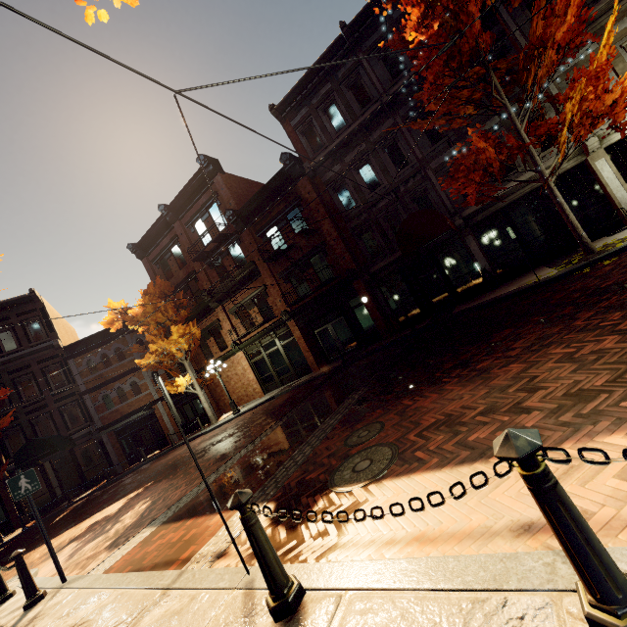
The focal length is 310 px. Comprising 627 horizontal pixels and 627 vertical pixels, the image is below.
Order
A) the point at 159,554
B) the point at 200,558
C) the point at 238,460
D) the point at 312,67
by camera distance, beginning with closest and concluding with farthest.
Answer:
the point at 200,558, the point at 312,67, the point at 159,554, the point at 238,460

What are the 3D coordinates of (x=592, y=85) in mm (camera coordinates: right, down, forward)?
(7196, -5881, 8094)

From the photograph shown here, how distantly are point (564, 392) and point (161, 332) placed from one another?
20790 millimetres

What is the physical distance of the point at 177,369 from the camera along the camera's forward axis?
78.0 ft

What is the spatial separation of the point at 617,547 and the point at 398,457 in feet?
8.24

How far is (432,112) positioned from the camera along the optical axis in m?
14.4

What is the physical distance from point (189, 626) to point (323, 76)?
66.7ft

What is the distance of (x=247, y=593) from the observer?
2.66 metres

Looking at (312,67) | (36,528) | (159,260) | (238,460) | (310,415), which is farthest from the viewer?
(159,260)

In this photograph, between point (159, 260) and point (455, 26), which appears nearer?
point (455, 26)

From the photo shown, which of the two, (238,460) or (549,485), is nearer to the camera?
(549,485)

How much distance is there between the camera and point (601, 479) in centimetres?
216

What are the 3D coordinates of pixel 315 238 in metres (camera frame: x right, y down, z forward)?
(0.14, -4.26, 17.83)

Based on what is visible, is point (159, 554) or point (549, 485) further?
point (159, 554)

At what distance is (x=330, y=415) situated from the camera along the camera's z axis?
7629mm

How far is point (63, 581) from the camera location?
527 centimetres

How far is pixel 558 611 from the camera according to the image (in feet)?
4.71

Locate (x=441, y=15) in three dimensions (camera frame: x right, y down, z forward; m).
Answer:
(3.36, -7.84, 8.24)

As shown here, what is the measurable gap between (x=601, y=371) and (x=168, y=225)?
25474mm

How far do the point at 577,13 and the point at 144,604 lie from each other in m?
15.2

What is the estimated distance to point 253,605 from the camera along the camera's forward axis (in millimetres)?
2480

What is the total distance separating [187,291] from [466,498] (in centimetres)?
2397

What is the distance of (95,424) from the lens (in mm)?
22016
